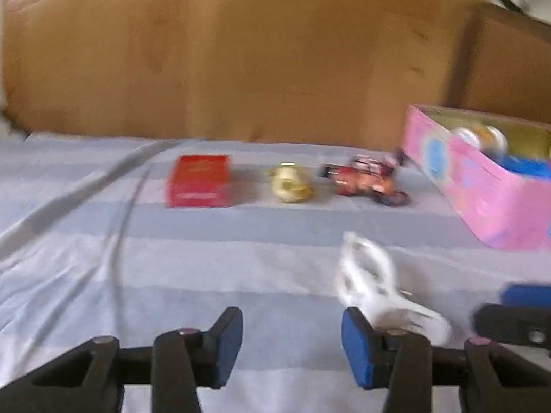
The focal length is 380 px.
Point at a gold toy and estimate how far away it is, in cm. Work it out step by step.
Location: (291, 185)
Endpoints: (269, 183), (310, 183)
Apparent size = 310 − 269 = 41 px
Real size ≈ 3.5 cm
Depth = focal length × real size ÷ apparent size = 380 × 3.5 ÷ 41 = 32.4 cm
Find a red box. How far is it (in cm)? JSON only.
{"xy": [198, 180], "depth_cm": 31.8}
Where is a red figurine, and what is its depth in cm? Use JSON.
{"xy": [364, 180], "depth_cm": 35.1}
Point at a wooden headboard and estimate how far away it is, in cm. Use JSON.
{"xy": [223, 24], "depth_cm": 43.1}
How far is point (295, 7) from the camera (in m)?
0.428
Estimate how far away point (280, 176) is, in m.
0.331
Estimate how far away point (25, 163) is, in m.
0.390
